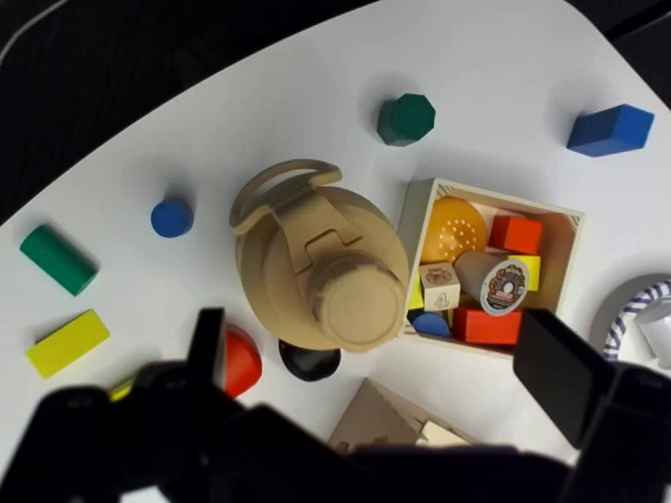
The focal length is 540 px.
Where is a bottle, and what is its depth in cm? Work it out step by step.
Location: (263, 268)
Edges: (240, 276), (400, 239)
Apparent size = sqrt((400 - 240)**2 + (276 - 239)**2) = 164 px
True size ~ 8.4 cm
Depth = focal length * true size / apparent size = 540 * 8.4 / 164 = 27.7 cm
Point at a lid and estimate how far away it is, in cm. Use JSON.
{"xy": [363, 304], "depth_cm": 23.0}
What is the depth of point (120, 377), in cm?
49.3
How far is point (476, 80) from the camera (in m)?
0.488
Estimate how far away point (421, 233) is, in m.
0.436
